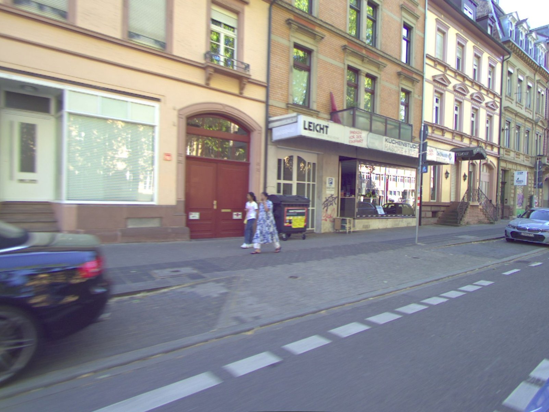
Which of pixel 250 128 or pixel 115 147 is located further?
pixel 250 128

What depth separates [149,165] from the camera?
970cm

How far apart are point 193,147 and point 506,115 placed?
23.3 m

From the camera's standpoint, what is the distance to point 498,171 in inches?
966

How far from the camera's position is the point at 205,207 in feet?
36.0

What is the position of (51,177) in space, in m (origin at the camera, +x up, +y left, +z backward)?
(0.72, 5.75, -9.12)

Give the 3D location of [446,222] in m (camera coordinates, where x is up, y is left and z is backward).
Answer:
(-0.93, -9.69, -18.67)

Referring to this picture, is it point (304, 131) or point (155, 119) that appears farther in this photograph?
point (304, 131)

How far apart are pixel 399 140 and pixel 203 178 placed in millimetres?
8050

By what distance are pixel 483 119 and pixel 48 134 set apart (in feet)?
81.0

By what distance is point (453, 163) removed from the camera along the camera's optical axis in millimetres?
20252

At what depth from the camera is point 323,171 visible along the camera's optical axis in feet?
44.8

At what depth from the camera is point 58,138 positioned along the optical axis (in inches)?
359

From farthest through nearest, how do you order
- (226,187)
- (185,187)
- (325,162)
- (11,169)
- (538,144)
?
(538,144) > (325,162) > (226,187) > (185,187) > (11,169)

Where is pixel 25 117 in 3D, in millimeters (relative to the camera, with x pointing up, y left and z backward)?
(2125, 6193, -8808)

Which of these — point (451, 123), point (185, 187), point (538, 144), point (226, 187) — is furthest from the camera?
point (538, 144)

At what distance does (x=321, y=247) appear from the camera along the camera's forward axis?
963 cm

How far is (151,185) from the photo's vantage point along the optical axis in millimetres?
9725

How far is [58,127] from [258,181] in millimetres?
5848

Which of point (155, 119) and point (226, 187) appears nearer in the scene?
point (155, 119)

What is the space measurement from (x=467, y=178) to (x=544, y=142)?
15560 millimetres

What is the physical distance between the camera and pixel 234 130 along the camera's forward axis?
37.8ft

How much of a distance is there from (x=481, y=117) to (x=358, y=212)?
12864 millimetres
